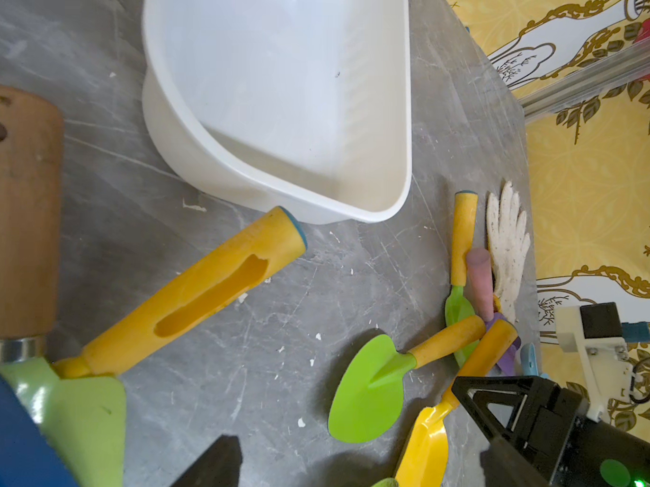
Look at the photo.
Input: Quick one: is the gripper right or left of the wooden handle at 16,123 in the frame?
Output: right
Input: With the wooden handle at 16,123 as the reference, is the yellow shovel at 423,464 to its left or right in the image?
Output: right
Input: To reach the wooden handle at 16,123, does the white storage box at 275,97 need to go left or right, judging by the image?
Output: left
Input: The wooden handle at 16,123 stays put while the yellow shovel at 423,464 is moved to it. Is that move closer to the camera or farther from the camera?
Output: closer
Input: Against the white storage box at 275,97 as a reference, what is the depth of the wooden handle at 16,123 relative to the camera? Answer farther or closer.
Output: closer
